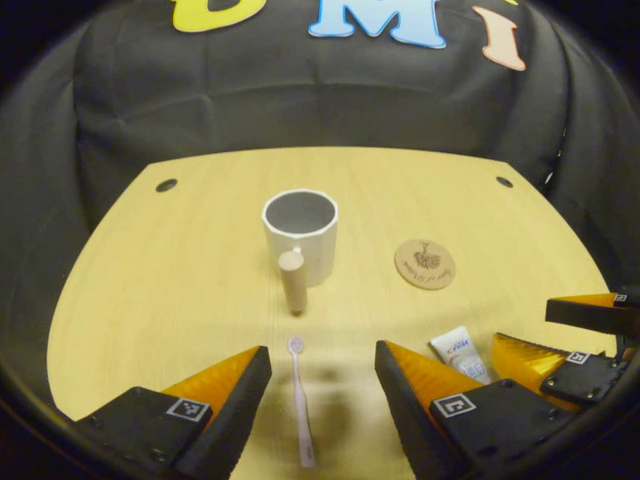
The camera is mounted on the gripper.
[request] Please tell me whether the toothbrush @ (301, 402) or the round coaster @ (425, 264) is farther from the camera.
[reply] the round coaster
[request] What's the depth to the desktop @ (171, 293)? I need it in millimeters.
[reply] 275 millimeters
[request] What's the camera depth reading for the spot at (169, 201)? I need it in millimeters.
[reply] 427 millimeters
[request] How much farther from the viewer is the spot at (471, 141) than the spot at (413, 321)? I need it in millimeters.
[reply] 349 millimeters
